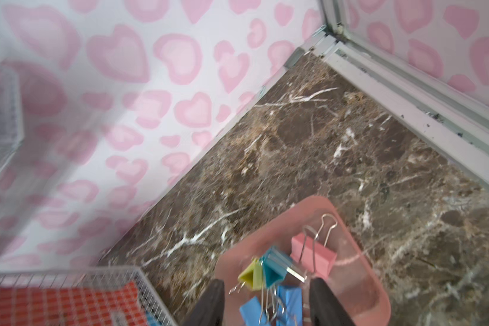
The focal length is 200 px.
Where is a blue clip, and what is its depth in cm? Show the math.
Location: (288, 320)
Opposite edges: (278, 315), (302, 315)
Span in the image = 302 - 278 = 24 px
Actual span ≈ 2.9 cm
Distance from the camera = focal length × actual span / span in the image = 200 × 2.9 / 24 = 24.2 cm
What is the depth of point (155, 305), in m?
0.361
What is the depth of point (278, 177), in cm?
31.5
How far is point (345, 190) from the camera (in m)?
0.259
